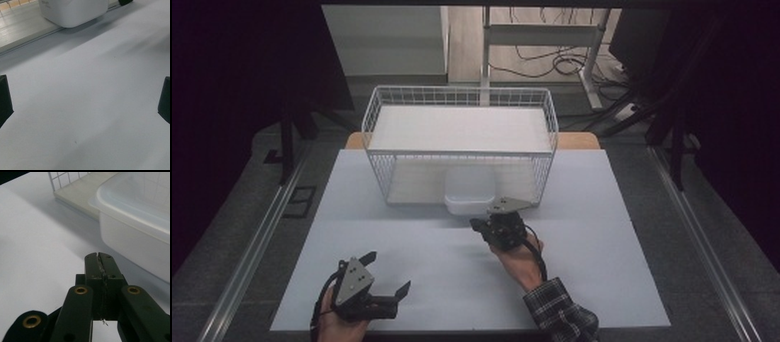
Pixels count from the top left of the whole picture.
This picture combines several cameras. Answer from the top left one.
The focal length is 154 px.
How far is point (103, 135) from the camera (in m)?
0.16
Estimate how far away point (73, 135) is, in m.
0.16
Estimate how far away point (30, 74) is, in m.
0.23
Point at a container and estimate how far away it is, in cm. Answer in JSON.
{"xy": [74, 12], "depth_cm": 26.0}
